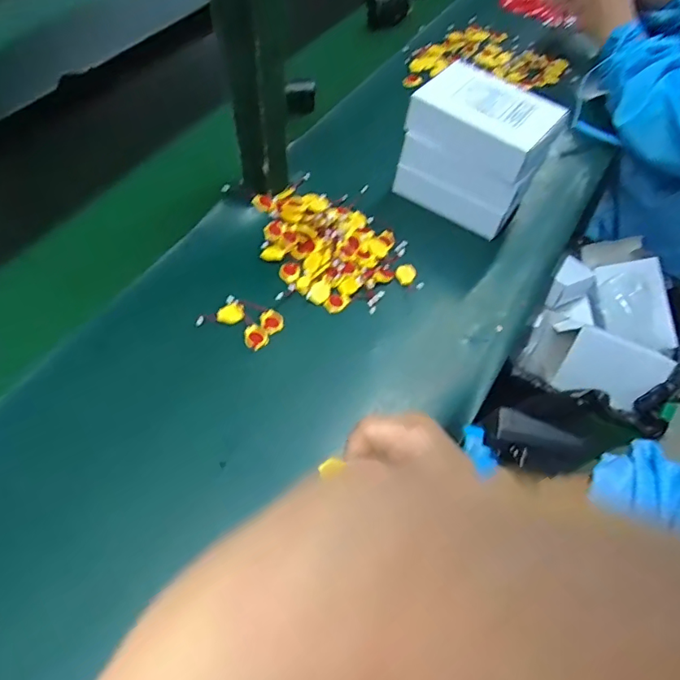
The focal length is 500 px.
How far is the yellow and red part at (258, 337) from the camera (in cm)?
48.9
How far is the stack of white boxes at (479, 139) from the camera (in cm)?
56.3
